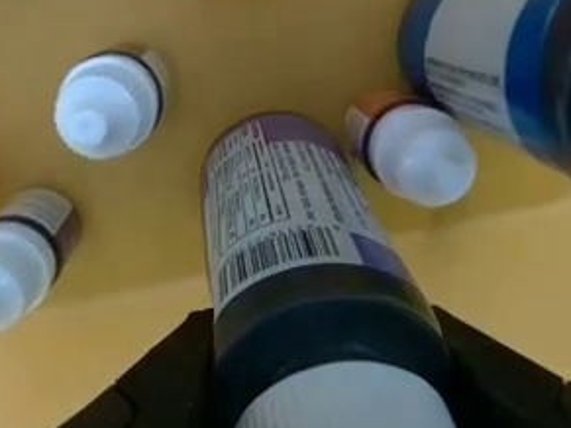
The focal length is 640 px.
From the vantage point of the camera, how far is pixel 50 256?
0.130 m

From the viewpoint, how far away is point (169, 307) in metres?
0.164

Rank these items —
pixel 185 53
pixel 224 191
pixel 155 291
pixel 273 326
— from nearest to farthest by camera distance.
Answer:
1. pixel 273 326
2. pixel 224 191
3. pixel 185 53
4. pixel 155 291

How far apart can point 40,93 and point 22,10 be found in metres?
0.018

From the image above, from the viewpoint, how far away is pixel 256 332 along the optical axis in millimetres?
82

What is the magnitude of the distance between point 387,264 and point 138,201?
0.261ft

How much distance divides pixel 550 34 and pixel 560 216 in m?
0.094

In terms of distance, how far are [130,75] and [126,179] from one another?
43 millimetres

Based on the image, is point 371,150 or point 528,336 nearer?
point 371,150

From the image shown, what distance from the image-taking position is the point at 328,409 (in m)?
0.071

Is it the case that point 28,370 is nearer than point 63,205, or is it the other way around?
point 63,205

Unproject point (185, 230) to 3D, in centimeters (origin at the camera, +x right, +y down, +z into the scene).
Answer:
(-2.5, 0.4, 15.8)

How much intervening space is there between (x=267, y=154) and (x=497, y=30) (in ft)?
0.155

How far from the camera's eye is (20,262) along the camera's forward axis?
0.121 metres

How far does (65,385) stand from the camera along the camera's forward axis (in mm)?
171

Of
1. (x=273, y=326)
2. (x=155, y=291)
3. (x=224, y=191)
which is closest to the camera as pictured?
(x=273, y=326)

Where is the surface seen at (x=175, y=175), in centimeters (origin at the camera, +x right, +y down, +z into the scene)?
(-2.7, -0.9, 15.3)

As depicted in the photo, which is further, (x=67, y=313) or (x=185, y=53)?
(x=67, y=313)

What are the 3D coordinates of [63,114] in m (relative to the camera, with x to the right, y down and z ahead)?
(-0.039, -0.017, 0.108)

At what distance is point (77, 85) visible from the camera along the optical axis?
4.27 inches

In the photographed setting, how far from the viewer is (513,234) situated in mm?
167

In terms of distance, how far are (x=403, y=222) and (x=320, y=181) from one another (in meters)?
0.055

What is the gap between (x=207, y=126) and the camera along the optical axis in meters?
0.149
